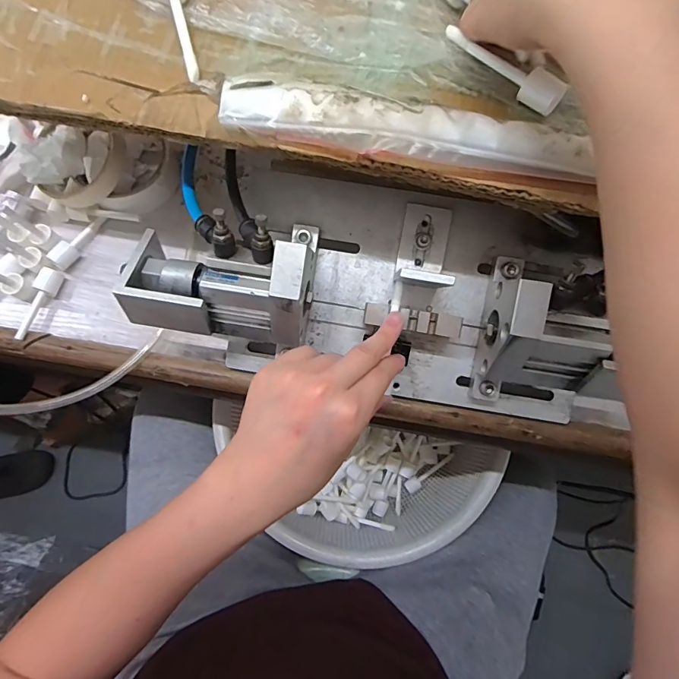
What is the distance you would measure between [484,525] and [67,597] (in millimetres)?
422

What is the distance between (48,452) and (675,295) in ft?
4.01

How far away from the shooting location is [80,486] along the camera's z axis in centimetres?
102.1

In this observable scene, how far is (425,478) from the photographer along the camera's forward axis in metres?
0.61

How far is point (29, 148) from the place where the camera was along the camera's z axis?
35.8cm

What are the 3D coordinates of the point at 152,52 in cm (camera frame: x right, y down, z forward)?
(-11.7, -17.9, 26.7)

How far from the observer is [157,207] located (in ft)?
1.29

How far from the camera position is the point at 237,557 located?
1.502 ft

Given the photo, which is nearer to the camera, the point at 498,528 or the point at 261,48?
the point at 261,48

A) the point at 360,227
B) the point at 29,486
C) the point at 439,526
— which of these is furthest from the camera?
the point at 29,486

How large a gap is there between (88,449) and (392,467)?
820mm

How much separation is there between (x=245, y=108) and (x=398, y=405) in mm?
235

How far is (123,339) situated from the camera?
0.37 m

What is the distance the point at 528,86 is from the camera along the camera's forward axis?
246 mm

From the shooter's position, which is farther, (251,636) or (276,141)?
(251,636)

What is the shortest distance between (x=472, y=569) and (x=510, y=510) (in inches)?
4.20

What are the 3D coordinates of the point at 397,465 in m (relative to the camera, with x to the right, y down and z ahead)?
(0.079, 0.171, 0.585)

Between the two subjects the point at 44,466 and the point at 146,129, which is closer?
the point at 146,129

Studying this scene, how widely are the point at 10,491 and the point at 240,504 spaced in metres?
1.07

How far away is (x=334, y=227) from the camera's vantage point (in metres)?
0.34

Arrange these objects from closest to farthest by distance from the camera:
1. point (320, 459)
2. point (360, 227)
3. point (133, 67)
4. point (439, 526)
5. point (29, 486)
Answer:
point (320, 459)
point (133, 67)
point (360, 227)
point (439, 526)
point (29, 486)

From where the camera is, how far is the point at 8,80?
26.4cm

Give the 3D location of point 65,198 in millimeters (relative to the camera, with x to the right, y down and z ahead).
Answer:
(-232, -119, 364)
